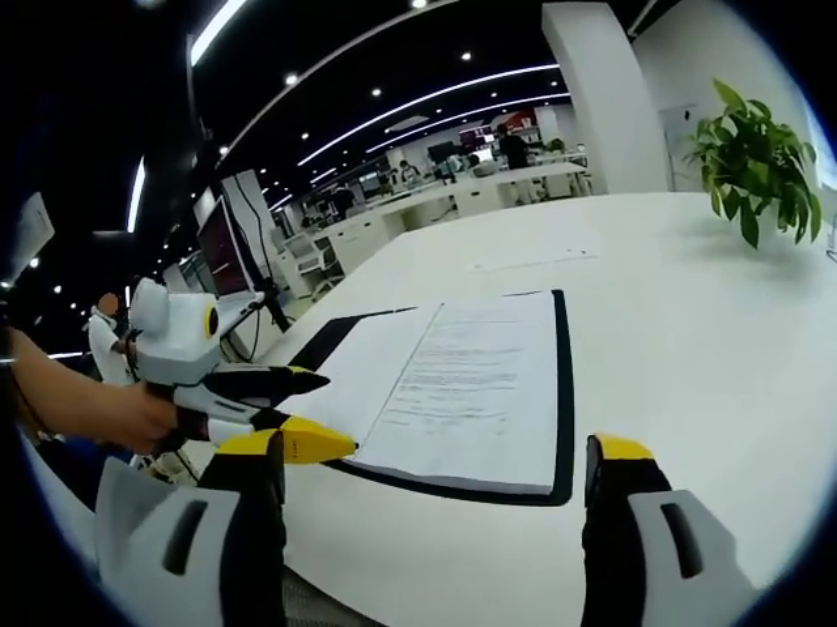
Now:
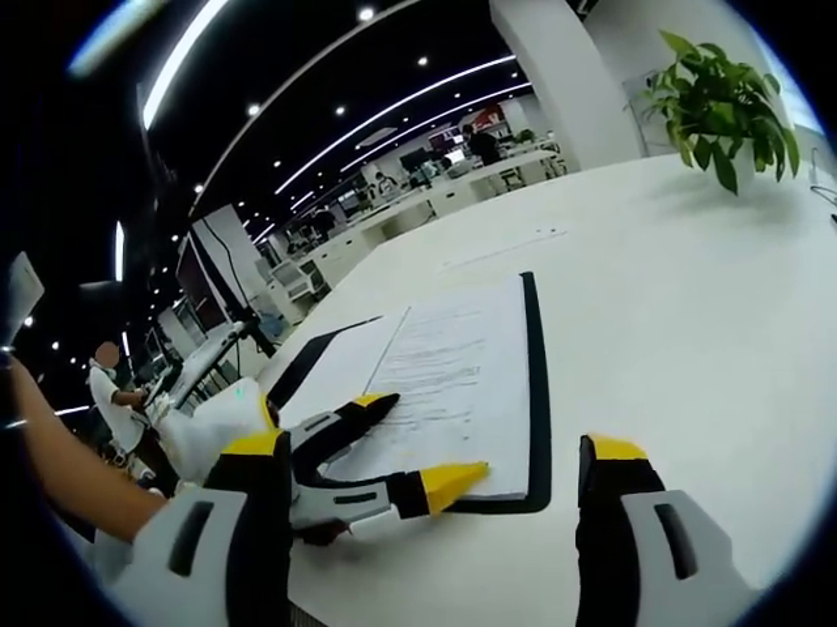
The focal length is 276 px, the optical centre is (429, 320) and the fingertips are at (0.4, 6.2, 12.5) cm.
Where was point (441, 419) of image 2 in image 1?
[477, 417]
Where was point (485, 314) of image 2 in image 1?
[518, 324]
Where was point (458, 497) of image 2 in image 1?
[489, 488]
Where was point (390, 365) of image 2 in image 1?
[423, 358]
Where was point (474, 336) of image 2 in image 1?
[508, 344]
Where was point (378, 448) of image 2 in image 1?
[414, 437]
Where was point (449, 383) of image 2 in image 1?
[486, 385]
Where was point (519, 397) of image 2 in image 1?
[550, 406]
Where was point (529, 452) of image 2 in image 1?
[555, 453]
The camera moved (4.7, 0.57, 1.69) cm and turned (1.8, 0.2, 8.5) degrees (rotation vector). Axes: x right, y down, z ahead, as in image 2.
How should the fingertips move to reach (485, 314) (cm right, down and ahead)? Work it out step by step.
Same point in image 1: (518, 324)
Lens distortion: too large to triangulate
Estimated depth ~ 32.9 cm
Right of the camera = (x - centre x) * depth / focal length = (485 - 429) * 32.9 / 276 = 6.7 cm
Down from the camera = (y - centre y) * depth / focal length = (314 - 320) * 32.9 / 276 = -0.7 cm
Offset = (right, down, depth) - fingertips = (6.7, -0.7, 32.9) - (0.4, 6.2, 12.5) = (6.3, -6.9, 20.4) cm
Is that point where the fingertips would close? no
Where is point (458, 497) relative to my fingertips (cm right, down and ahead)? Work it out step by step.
Same point in image 1: (489, 488)
Lens distortion: too large to triangulate
Estimated depth ~ 16.1 cm
Right of the camera ~ 2.0 cm
Down from the camera ~ 12.1 cm
Offset = (right, down, depth) - fingertips = (2.0, 12.1, 16.1) - (0.4, 6.2, 12.5) = (1.6, 5.9, 3.6) cm
Is that point where the fingertips would close? no
